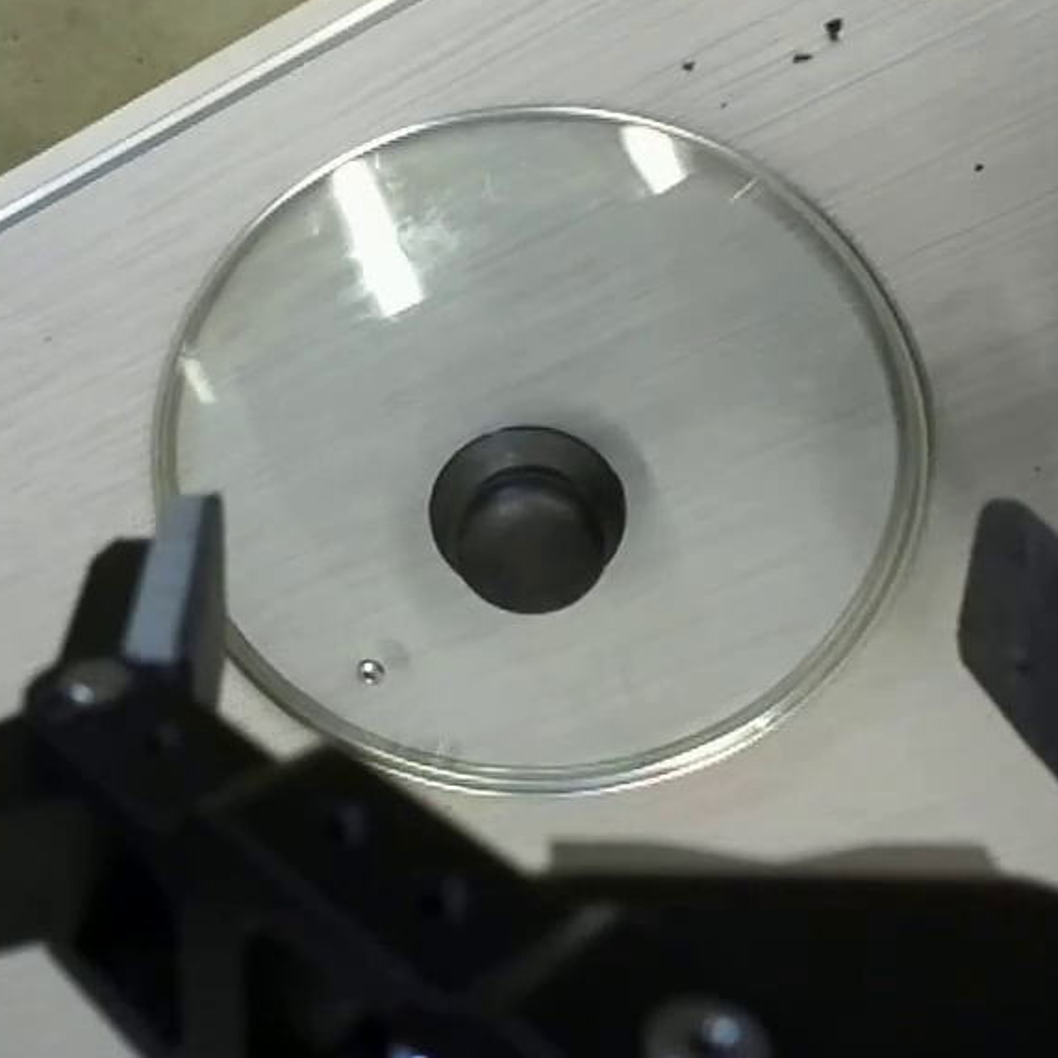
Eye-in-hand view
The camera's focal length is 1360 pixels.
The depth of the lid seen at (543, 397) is 0.438 m.
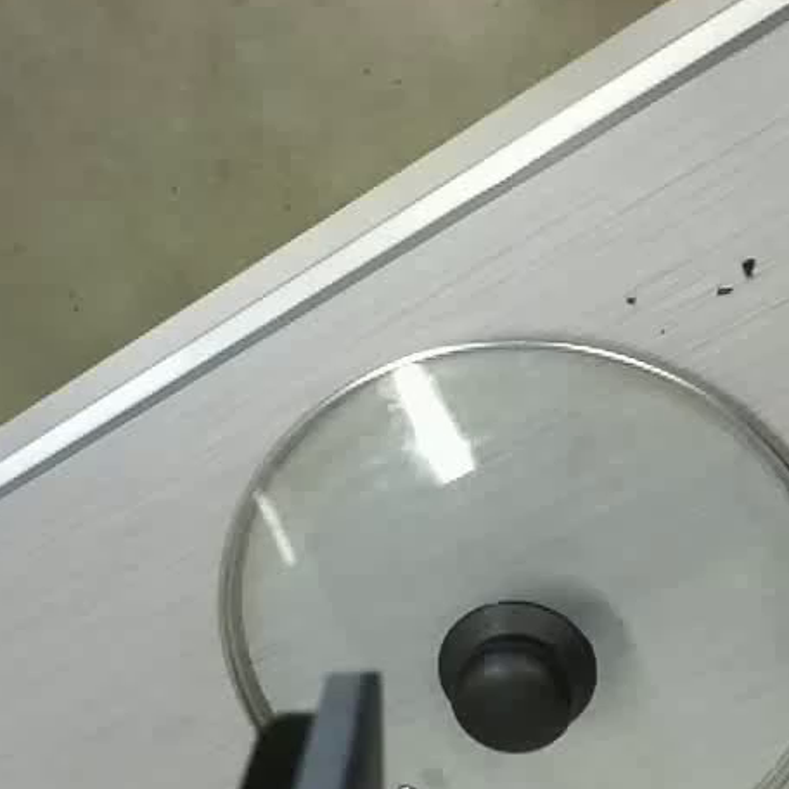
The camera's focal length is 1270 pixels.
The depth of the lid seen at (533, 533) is 0.487 m.
